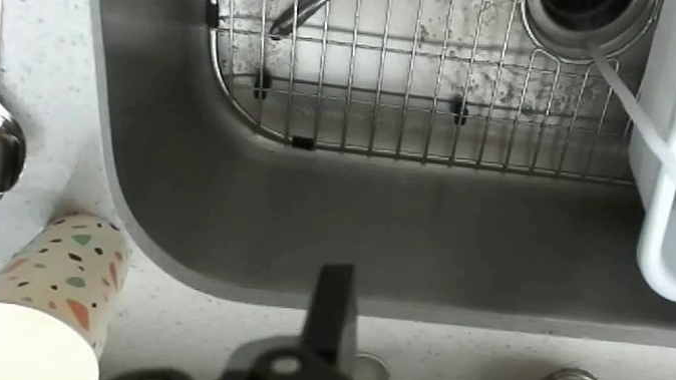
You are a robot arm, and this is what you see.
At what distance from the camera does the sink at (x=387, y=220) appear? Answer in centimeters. It's about 66.5 cm away.
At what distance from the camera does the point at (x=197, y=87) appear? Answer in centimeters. It's about 67.8 cm away.
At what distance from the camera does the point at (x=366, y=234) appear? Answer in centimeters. It's about 64.4 cm away.
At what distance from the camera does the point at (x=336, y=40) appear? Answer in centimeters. It's about 67.8 cm away.
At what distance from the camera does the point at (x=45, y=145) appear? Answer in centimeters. It's about 48.8 cm away.
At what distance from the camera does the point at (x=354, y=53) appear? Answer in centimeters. It's about 68.5 cm away.
